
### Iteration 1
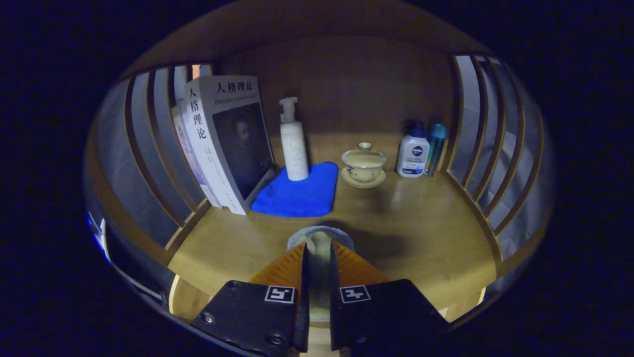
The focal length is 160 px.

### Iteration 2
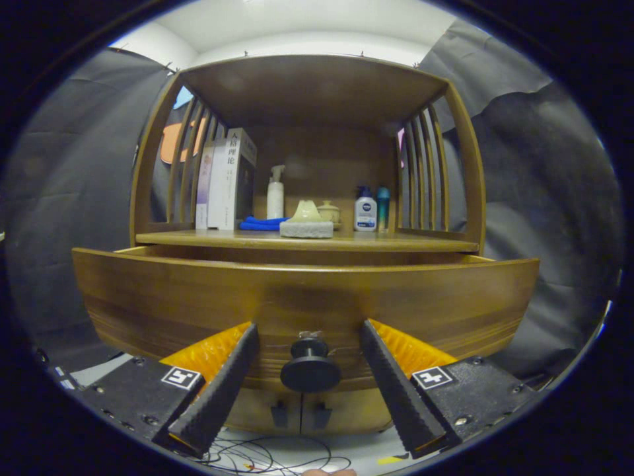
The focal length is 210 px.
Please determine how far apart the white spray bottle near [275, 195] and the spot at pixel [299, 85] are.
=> 32.5 cm
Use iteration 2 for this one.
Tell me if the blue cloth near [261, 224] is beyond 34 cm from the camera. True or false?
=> True
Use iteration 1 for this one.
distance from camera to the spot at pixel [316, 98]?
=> 25.9 cm
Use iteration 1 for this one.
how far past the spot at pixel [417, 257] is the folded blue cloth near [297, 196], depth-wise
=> 10.2 cm
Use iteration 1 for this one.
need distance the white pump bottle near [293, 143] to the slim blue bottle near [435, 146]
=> 28.8 cm
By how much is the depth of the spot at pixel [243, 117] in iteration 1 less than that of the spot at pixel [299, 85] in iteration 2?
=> 12.7 cm
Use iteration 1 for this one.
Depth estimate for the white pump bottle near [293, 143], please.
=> 27.2 cm
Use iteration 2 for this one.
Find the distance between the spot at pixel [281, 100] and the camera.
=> 41.8 cm
